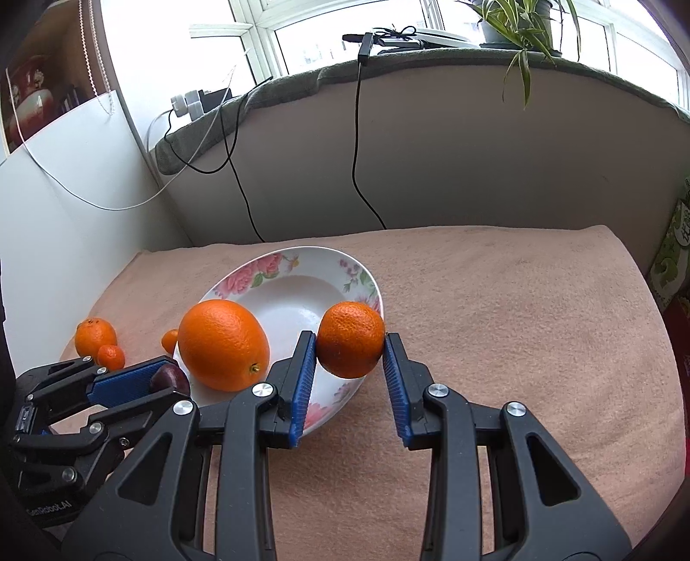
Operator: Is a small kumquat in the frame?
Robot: yes
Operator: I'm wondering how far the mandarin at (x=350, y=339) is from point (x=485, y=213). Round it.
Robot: It's about 15 inches.
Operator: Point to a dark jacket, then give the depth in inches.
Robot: There isn't a dark jacket in this view.
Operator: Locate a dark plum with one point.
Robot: (x=168, y=376)
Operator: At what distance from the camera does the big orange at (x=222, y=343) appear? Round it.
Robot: Somewhere near 6 inches.
